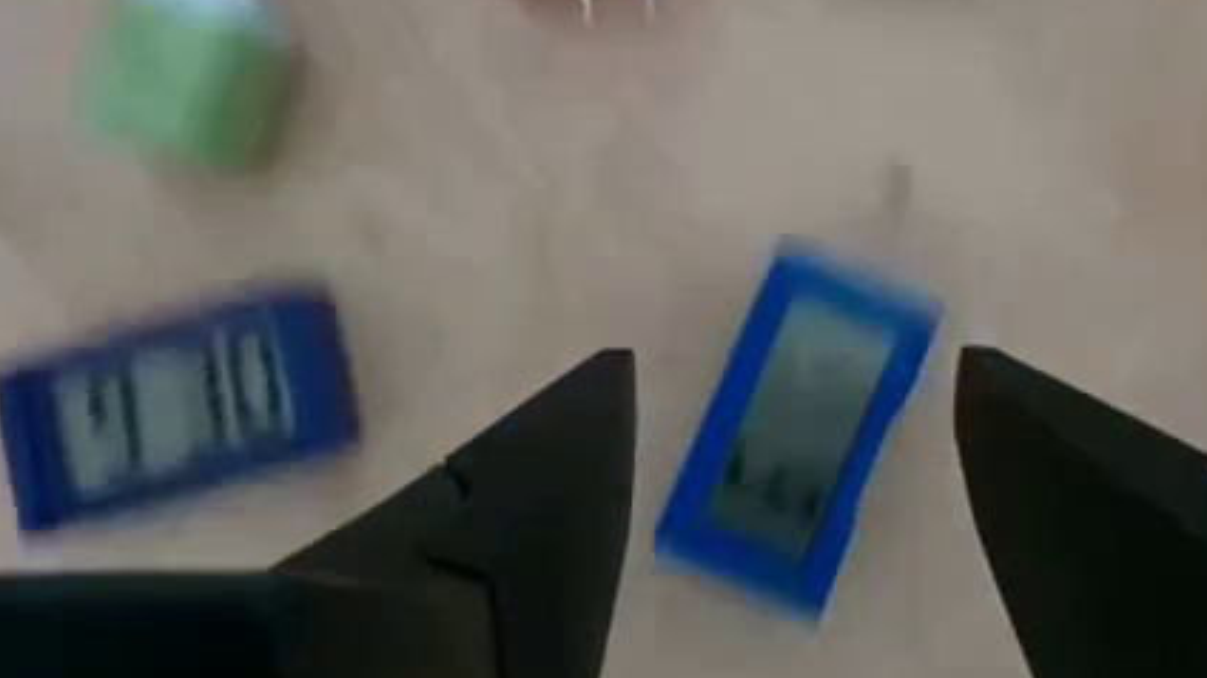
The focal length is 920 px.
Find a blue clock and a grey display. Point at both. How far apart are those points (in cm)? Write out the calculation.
Blue clock: pixel (203, 394), depth ≈ 17.6 cm
Grey display: pixel (829, 348), depth ≈ 17.8 cm
Difference in the image plane ≈ 12.1 cm
Depth difference = 17.8 - 17.6 = 0.2 cm
Total distance = √(difference in the image plane² + depth difference²) = √(12.1² + 0.2²) = 12.1 cm
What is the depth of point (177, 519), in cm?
18.7
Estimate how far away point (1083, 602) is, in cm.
7.6
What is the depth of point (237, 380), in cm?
17.6
